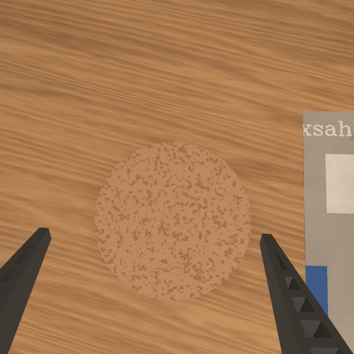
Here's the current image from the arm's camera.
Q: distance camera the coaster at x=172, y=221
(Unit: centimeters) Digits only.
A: 20.7
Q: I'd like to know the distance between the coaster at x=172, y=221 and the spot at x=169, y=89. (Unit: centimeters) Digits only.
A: 9.0
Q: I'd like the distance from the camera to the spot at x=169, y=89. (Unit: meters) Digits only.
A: 0.222
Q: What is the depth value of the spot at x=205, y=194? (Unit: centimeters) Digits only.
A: 20.8
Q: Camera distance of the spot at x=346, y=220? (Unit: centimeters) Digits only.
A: 20.6
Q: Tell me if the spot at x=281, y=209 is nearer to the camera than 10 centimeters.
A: no
